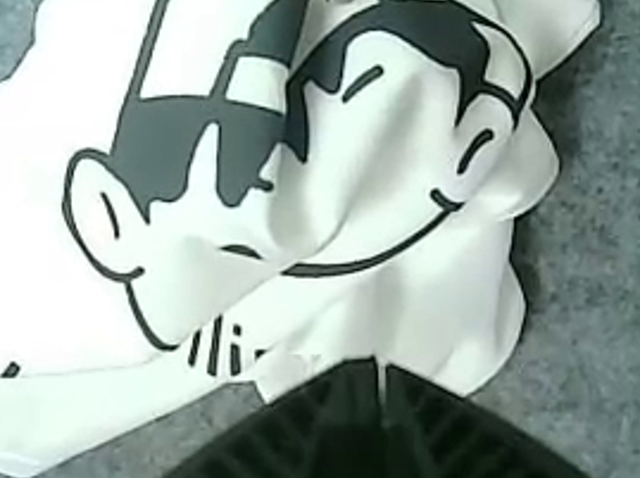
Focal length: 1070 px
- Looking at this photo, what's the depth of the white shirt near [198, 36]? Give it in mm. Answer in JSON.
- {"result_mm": 196}
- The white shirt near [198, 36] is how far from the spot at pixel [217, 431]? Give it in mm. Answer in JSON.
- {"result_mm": 134}
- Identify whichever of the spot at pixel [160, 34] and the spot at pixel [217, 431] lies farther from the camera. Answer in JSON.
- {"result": "spot at pixel [217, 431]"}
